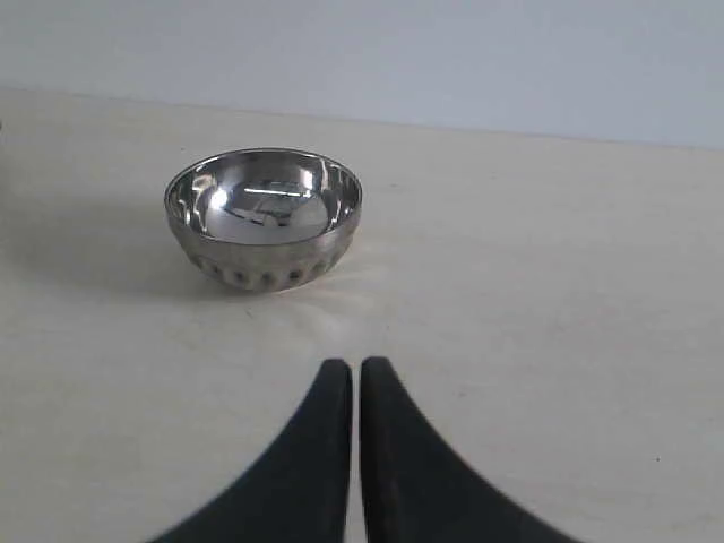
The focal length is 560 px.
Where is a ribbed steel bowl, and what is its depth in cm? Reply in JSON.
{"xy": [263, 218], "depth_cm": 42.9}
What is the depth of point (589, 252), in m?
0.466
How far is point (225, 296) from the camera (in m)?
0.397
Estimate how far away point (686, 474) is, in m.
0.301
